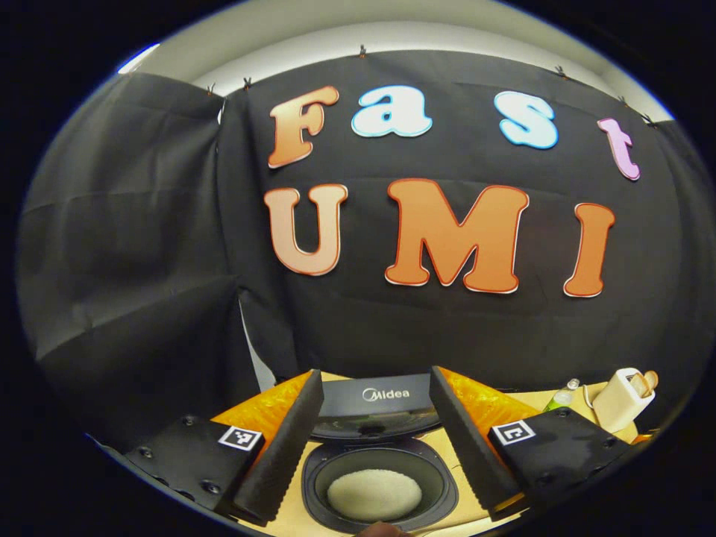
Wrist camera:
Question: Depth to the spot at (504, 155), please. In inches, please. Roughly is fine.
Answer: 17 inches

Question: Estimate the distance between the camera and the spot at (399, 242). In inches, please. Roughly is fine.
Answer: 23 inches

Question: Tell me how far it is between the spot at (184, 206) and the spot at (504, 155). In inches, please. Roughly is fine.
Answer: 38 inches

